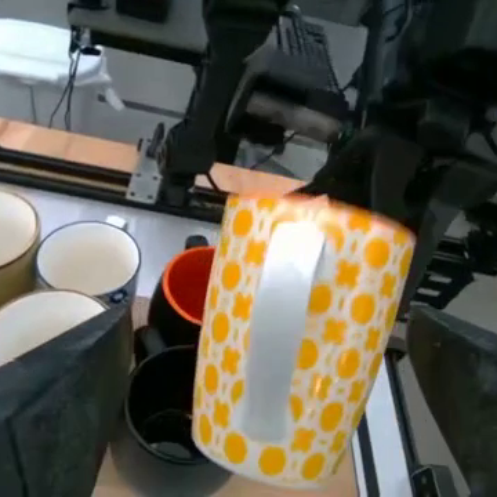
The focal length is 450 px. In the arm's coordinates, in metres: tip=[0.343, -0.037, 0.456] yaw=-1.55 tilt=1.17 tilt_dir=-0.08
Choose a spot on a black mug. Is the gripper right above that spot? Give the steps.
Black mug: at (162, 464)
Where the gripper would land: below the picture
Offset right in the picture ~ -0.008 m
Offset up in the picture ~ 0.044 m
Picture right, in the arm's axes = (cos(yaw), sin(yaw)) = (cos(-1.55), sin(-1.55)) = (0.021, -1.000)
Picture up, in the arm's axes = (-sin(yaw), cos(yaw)) = (1.000, 0.021)
Move = offset right * picture right + offset up * picture up = -0.008 * (0.021, -1.000) + 0.044 * (1.000, 0.021) = (0.044, 0.009) m
New position = tip + move = (0.343, -0.037) + (0.044, 0.009) = (0.387, -0.028) m
Length of the move = sqrt(0.044**2 + 0.009**2) = 0.045 m
Lined up (within 0.02 m)? 0.045 >= 0.02, so no
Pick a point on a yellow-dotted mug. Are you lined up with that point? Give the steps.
Yellow-dotted mug: at (308, 274)
Where the gripper would land: below the picture
Offset right in the picture ~ 0.018 m
Offset up in the picture ~ 0.035 m
Picture right, in the arm's axes = (cos(yaw), sin(yaw)) = (cos(-1.55), sin(-1.55)) = (0.021, -1.000)
Picture up, in the arm's axes = (-sin(yaw), cos(yaw)) = (1.000, 0.021)
Move = offset right * picture right + offset up * picture up = 0.018 * (0.021, -1.000) + 0.035 * (1.000, 0.021) = (0.035, -0.017) m
New position = tip + move = (0.343, -0.037) + (0.035, -0.017) = (0.378, -0.054) m
Length of the move = sqrt(0.035**2 + (-0.017)**2) = 0.039 m
Lined up (within 0.02 m)? 0.039 >= 0.02, so no
